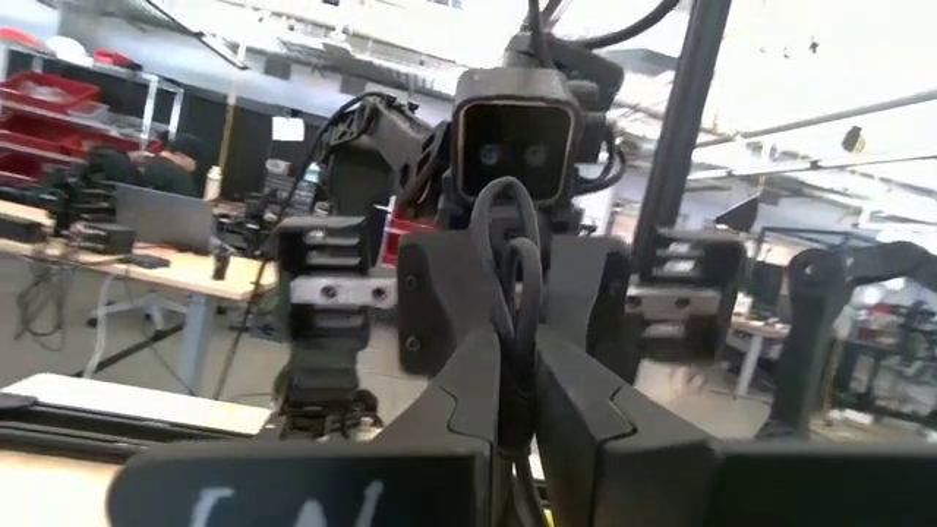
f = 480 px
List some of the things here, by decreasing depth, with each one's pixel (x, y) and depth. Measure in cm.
- white bottle: [213, 185]; 413.8 cm
- metal storage shelf: [142, 129]; 409.2 cm
- red plastic bin: [75, 92]; 393.8 cm
- red plastic bin: [25, 131]; 383.7 cm
- silver laptop: [180, 223]; 202.3 cm
- black cup: [221, 262]; 176.5 cm
- wooden desk: [192, 274]; 171.7 cm
- wooden desk: [38, 491]; 46.2 cm

